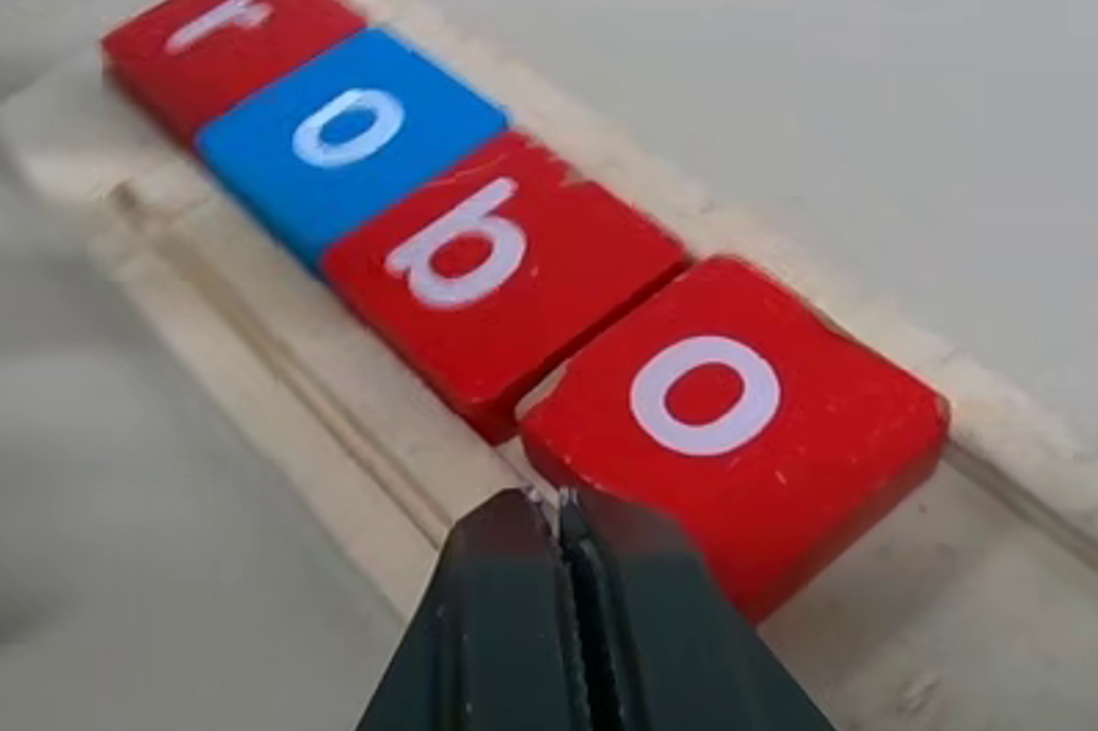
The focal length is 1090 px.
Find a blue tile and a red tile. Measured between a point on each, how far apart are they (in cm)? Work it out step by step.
Blue tile: pixel (324, 150), depth ≈ 13.8 cm
Red tile: pixel (721, 406), depth ≈ 10.5 cm
Gap across the image ≈ 5.3 cm
Depth gap = 13.8 - 10.5 = 3.3 cm
Distance = sqrt(gap across the image^2 + depth gap^2) = sqrt(5.3^2 + 3.3^2) = 6.2 cm
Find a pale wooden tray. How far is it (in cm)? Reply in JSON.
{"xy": [1077, 688], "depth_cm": 9.2}
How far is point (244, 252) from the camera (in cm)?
13.6
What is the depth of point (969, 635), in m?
0.096
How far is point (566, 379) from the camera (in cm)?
11.1
